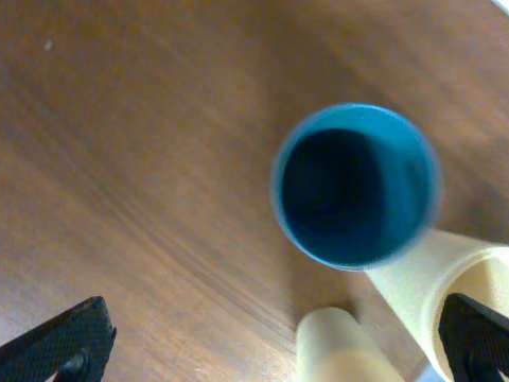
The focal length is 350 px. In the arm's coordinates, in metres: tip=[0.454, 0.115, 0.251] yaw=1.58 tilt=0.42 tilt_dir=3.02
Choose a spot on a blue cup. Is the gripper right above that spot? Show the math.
Blue cup: pixel (355, 186)
Going straight down, the gripper lands at: (264, 214)
Error right in the image: about 0.085 m
Error up in the image: about 0.030 m
Image right, in the arm's axes = (cos(yaw), sin(yaw)) = (cos(1.58), sin(1.58)) = (-0.009, 1.000)
Image up, in the arm's axes = (-sin(yaw), cos(yaw)) = (-1.000, -0.009)
Move = error right * image right + error up * image up = 0.085 * (-0.009, 1.000) + 0.030 * (-1.000, -0.009) = (-0.031, 0.085) m
New position = tip + move = (0.454, 0.115) + (-0.031, 0.085) = (0.423, 0.200) m
Distance to move = sqrt((-0.031)^2 + 0.085^2) = 0.090 m
Lined up (within 0.02 m)? 0.090 >= 0.02, so no
